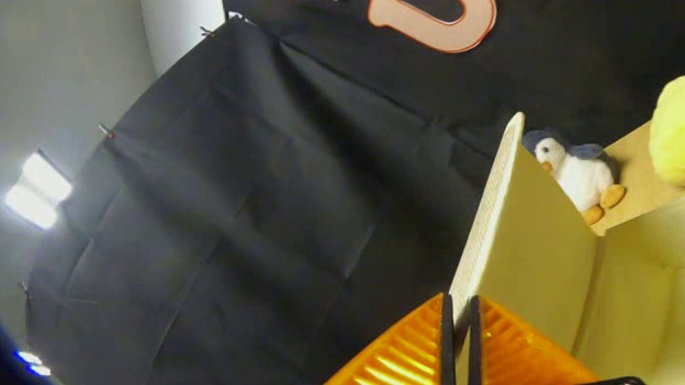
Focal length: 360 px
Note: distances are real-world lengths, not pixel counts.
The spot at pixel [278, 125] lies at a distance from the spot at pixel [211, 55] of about 43.2 cm.
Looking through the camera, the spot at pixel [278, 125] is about 108.9 cm away.
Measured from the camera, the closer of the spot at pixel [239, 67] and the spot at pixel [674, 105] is the spot at pixel [674, 105].
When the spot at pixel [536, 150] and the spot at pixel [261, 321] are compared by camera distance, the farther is the spot at pixel [261, 321].
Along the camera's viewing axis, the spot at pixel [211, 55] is 116.0 cm out.
